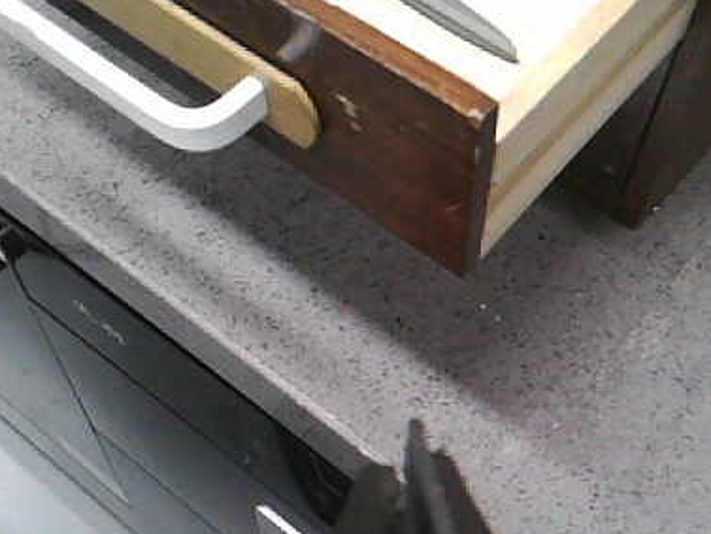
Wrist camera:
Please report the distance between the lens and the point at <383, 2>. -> Approximately 35.8cm
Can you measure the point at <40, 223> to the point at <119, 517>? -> Approximately 79.1cm
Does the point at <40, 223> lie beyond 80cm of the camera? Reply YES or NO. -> NO
